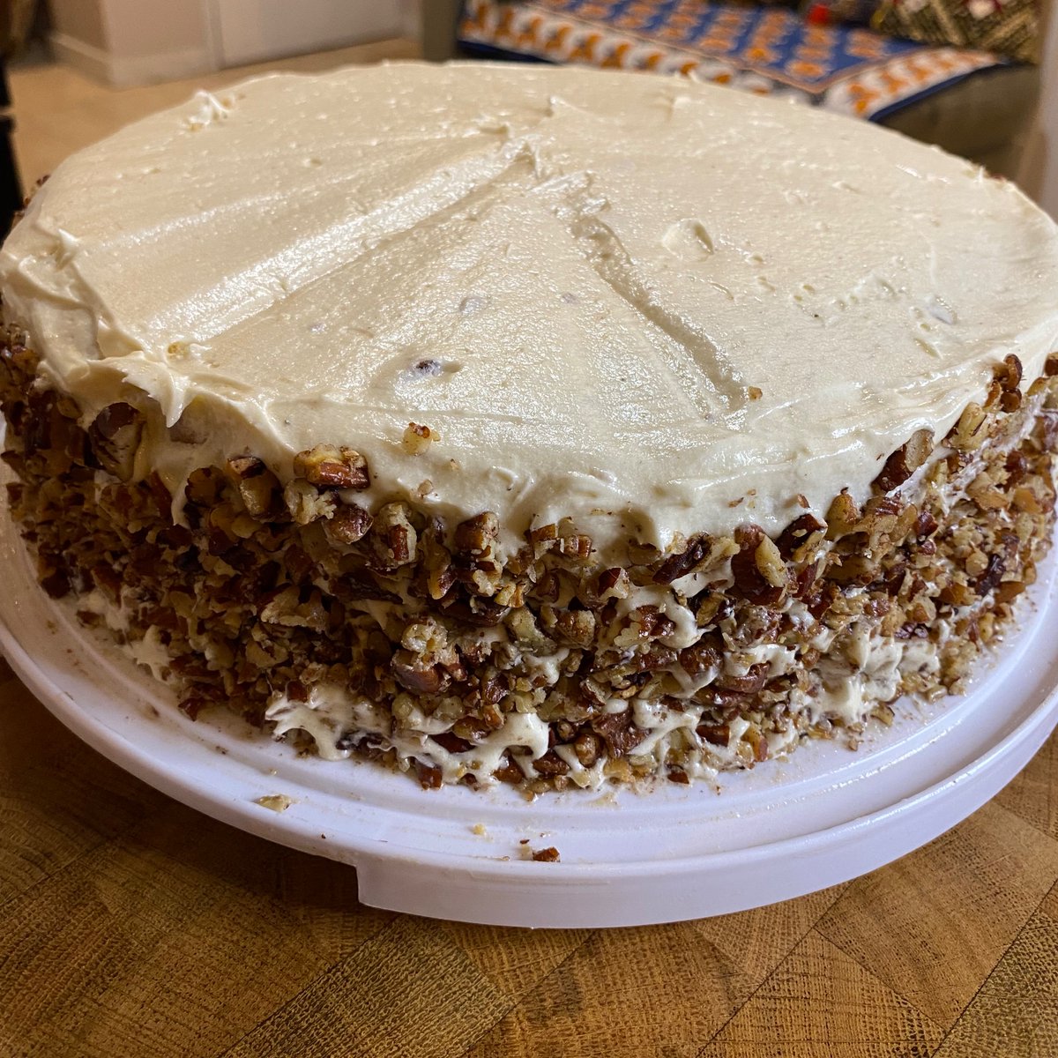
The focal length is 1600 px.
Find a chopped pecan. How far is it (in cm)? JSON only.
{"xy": [751, 568], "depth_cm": 28.9}
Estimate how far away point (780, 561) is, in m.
0.29
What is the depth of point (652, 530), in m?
0.28
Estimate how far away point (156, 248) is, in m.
0.32
